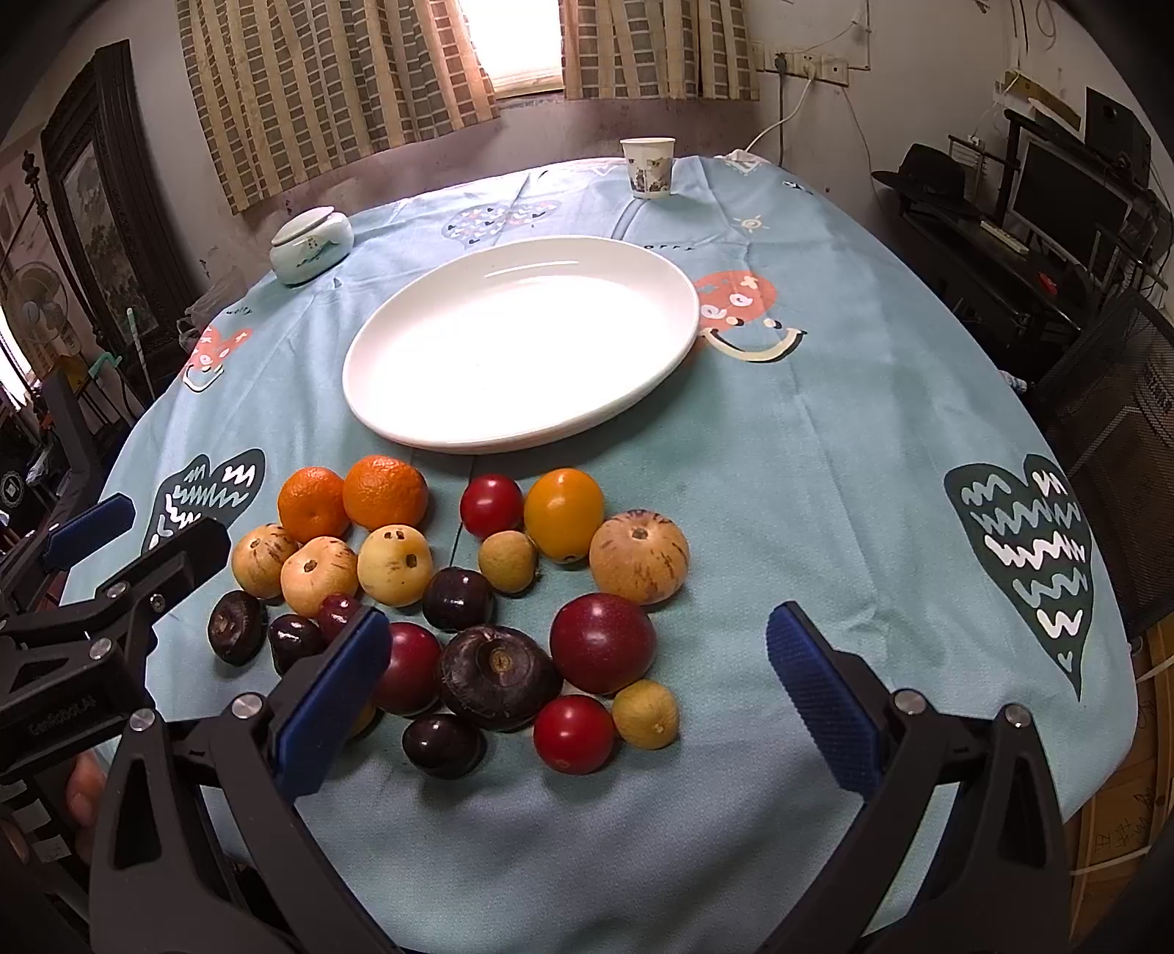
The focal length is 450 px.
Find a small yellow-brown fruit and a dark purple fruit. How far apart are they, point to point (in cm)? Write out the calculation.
Small yellow-brown fruit: pixel (637, 548), depth ≈ 17.5 cm
Dark purple fruit: pixel (499, 677), depth ≈ 15.8 cm
Gap in the image plane ≈ 7.2 cm
Depth gap = 17.5 - 15.8 = 1.7 cm
Total distance = sqrt(gap in the image plane^2 + depth gap^2) = sqrt(7.2^2 + 1.7^2) = 7.4 cm
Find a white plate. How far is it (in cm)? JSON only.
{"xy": [527, 343], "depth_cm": 31.6}
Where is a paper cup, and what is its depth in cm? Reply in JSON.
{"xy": [650, 157], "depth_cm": 46.2}
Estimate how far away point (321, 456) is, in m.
0.281
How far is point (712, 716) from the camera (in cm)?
15.5
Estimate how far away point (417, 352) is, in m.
0.329
